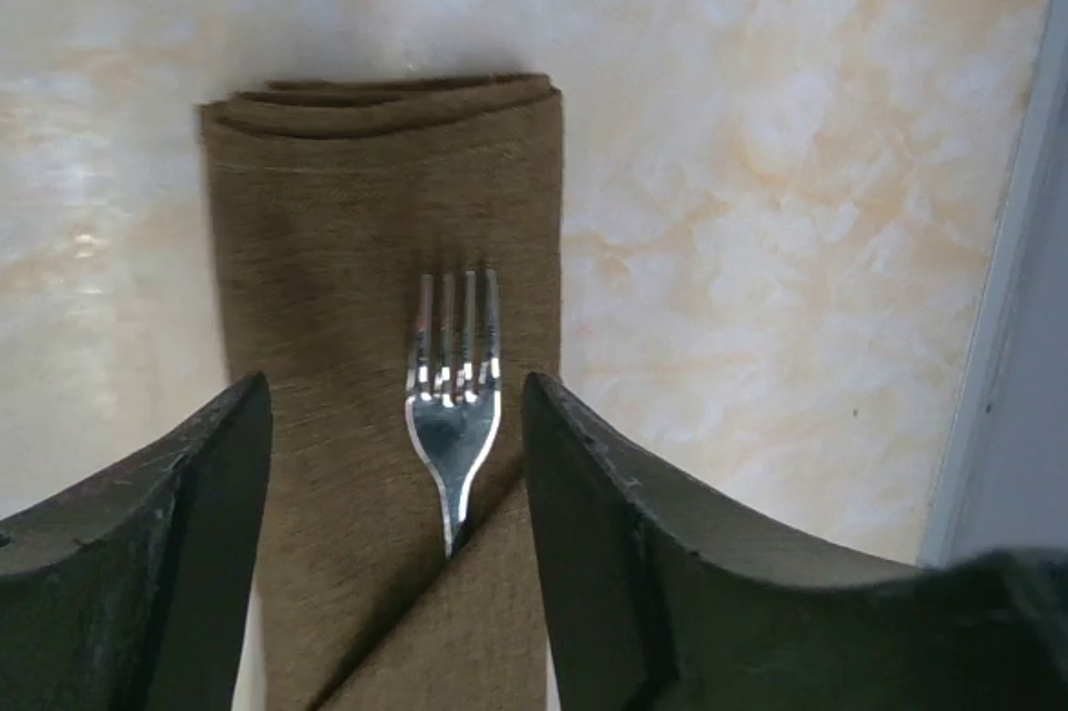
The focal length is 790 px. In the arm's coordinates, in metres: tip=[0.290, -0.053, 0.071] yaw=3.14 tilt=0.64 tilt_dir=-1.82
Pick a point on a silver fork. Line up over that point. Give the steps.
Silver fork: pixel (452, 388)
Spot straight below the gripper: (366, 319)
Offset right in the picture ≈ 0.021 m
Offset up in the picture ≈ -0.018 m
Picture right, in the arm's axes = (cos(yaw), sin(yaw)) = (cos(3.14), sin(3.14)) = (-1.000, 0.002)
Picture up, in the arm's axes = (-sin(yaw), cos(yaw)) = (-0.002, -1.000)
Move = offset right * picture right + offset up * picture up = 0.021 * (-1.000, 0.002) + (-0.018) * (-0.002, -1.000) = (-0.021, 0.018) m
Goal = tip + move = (0.290, -0.053) + (-0.021, 0.018) = (0.269, -0.035) m
Length of the move = sqrt((-0.021)^2 + 0.018^2) = 0.028 m
Lined up already (within 0.02 m)? 0.028 >= 0.02, so no
